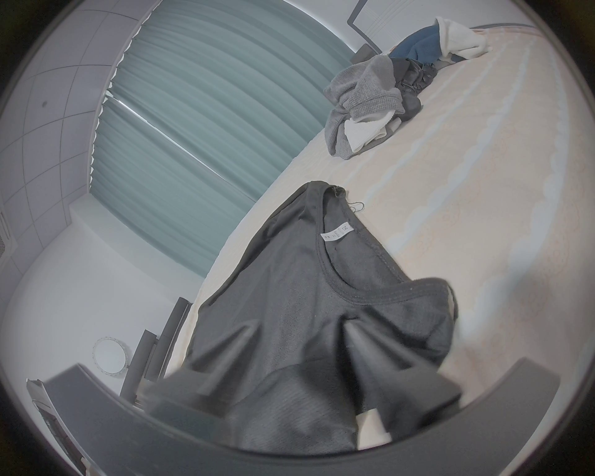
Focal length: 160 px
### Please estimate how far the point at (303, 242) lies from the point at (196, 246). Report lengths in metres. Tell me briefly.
Best guess: 2.29 metres.

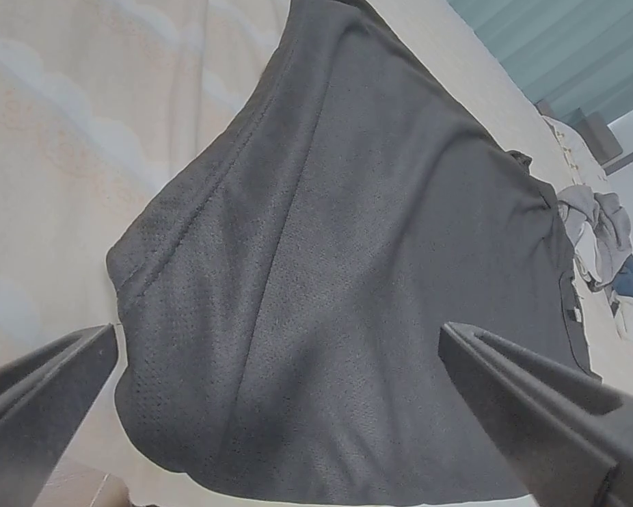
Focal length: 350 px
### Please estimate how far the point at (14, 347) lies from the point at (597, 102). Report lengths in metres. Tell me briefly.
Best guess: 2.36 metres.

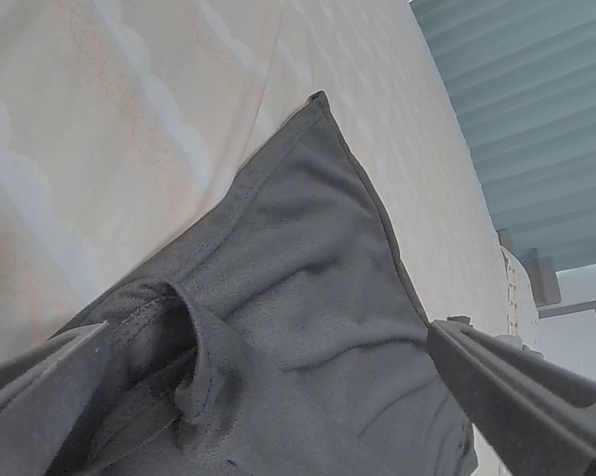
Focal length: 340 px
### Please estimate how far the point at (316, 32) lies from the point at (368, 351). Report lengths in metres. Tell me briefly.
Best guess: 0.30 metres.

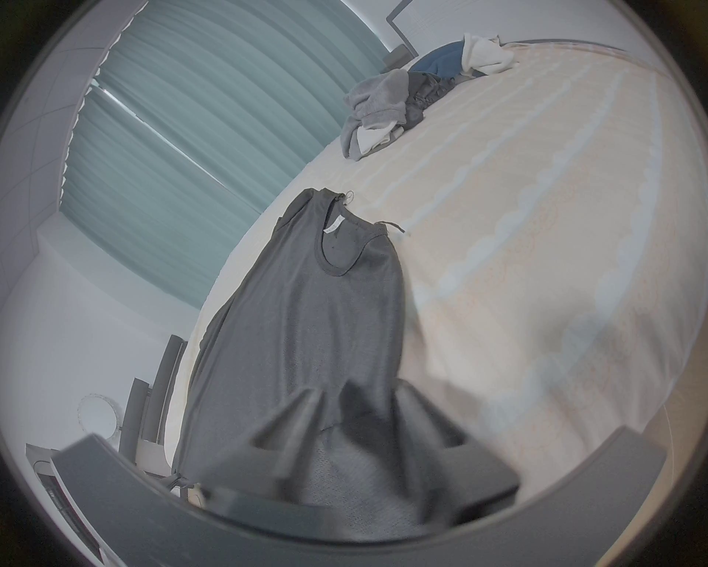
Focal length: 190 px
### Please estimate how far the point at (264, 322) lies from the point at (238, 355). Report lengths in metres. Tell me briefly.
Best guess: 0.09 metres.

